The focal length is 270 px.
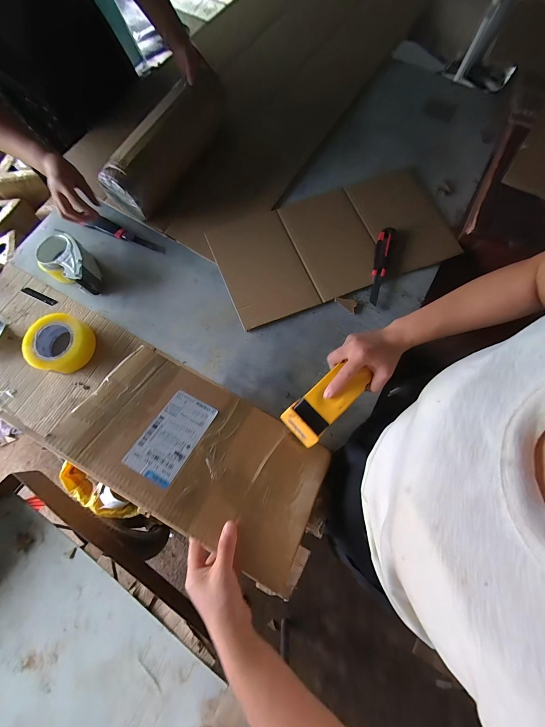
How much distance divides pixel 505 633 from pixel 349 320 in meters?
0.55

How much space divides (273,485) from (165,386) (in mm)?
231

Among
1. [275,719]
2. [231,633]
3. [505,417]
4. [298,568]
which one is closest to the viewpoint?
[505,417]

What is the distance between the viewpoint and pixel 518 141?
2.071 feet

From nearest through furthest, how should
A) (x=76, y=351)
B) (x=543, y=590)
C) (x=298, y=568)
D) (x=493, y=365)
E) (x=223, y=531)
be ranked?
(x=543, y=590), (x=493, y=365), (x=223, y=531), (x=298, y=568), (x=76, y=351)

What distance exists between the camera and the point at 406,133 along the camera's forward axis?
0.78 m

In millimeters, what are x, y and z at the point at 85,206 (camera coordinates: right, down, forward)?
(-418, -351, 599)

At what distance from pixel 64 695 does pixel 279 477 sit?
0.92m

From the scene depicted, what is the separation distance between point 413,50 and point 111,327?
1.65 metres

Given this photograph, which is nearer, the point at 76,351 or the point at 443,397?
the point at 443,397

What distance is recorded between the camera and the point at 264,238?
675 millimetres

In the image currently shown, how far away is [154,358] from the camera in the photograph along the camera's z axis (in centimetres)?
46.4

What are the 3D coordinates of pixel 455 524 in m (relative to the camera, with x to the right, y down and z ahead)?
(0.117, 0.104, 0.172)

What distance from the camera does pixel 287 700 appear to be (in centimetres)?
25.3

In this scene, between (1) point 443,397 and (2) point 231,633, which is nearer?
(1) point 443,397

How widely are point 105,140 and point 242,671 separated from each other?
45.07 inches

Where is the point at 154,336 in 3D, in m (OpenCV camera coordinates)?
(-0.266, -0.061, 0.606)

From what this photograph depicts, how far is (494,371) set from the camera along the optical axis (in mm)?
201

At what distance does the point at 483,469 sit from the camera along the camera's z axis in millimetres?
179

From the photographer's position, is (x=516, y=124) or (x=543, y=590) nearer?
(x=543, y=590)

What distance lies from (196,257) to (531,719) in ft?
2.45

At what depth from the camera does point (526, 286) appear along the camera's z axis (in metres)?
0.32

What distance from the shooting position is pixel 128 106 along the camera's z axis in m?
0.70
